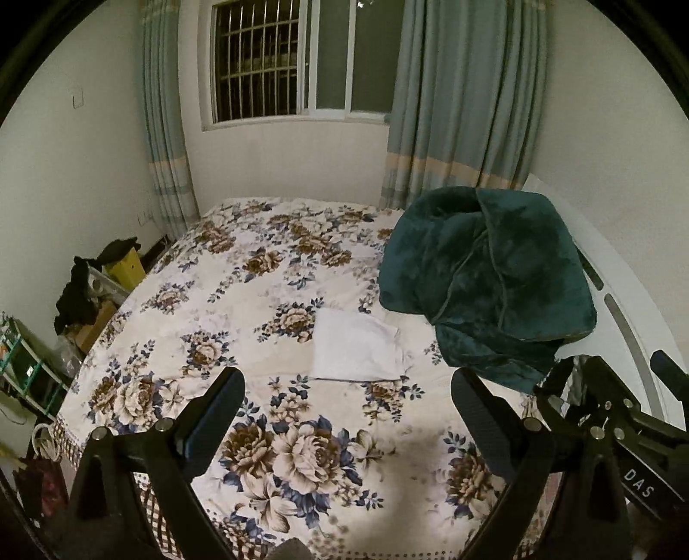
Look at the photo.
The estimated depth of pixel (427, 413) from the camera is 67.6 centimetres.
Looking through the camera, pixel (277, 374) is about 74.5 centimetres away.
Pixel (367, 79) and pixel (560, 316) are 164.5 centimetres apart.
Pixel (249, 399) sits 67.5 centimetres from the camera.
The camera depth at pixel (367, 79) is 126.2 centimetres.
